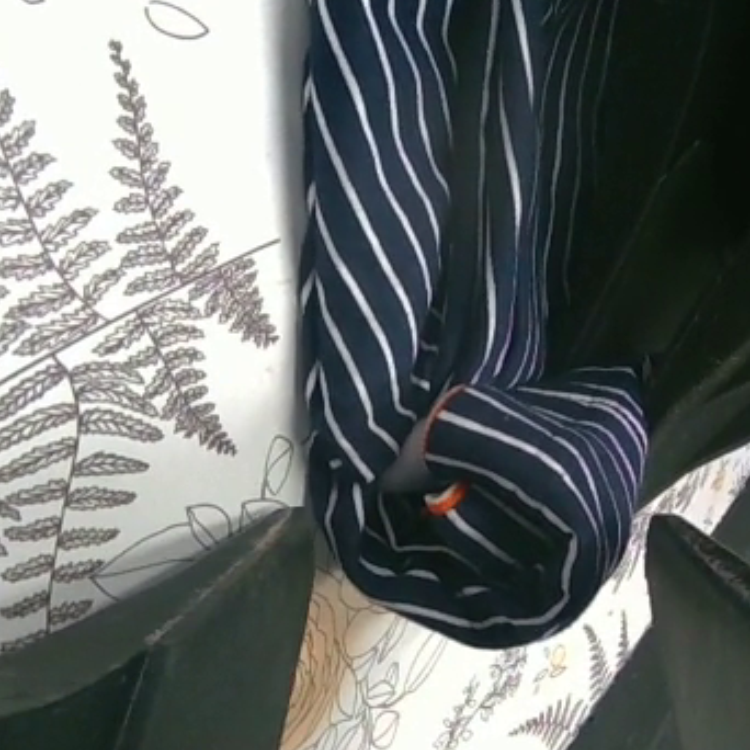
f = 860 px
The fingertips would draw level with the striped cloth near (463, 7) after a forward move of 7 centimeters.
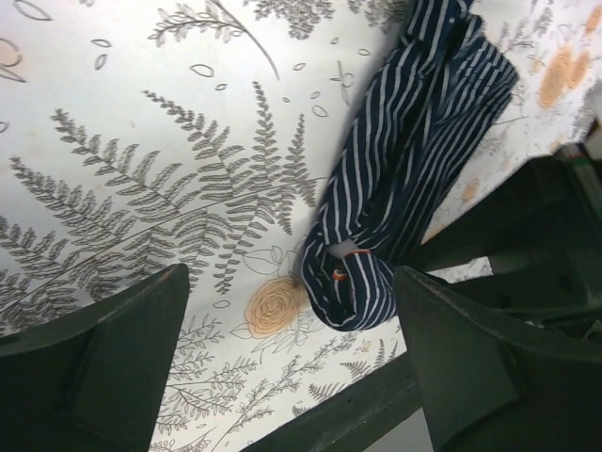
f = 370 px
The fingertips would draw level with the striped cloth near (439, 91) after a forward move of 10 centimeters.
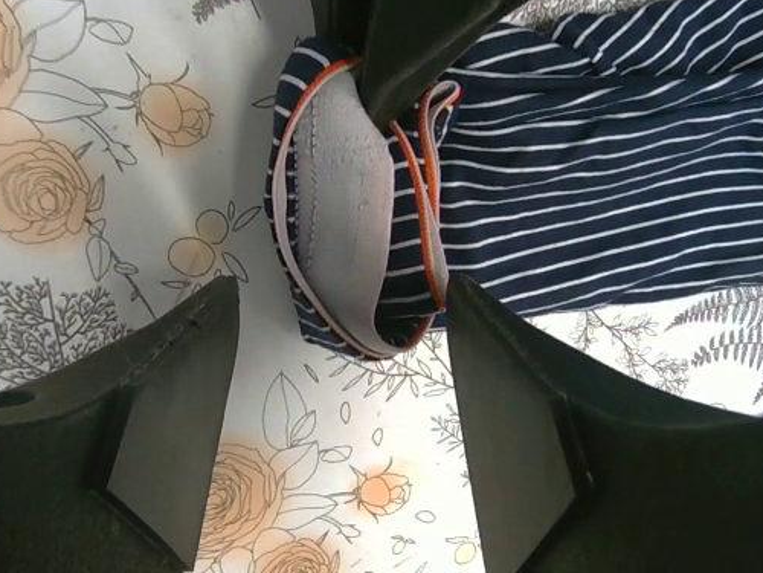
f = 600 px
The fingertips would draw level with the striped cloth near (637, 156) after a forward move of 5 centimeters.
